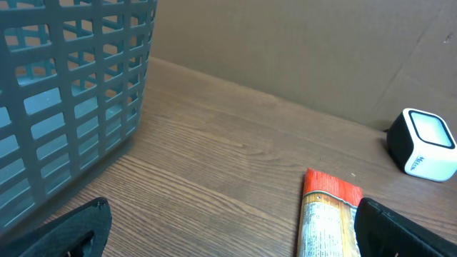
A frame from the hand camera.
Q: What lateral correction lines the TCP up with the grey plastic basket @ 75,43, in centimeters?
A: Something like 11.3 cm to the left.
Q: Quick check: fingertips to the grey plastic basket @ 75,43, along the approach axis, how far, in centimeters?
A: Roughly 11.0 cm.
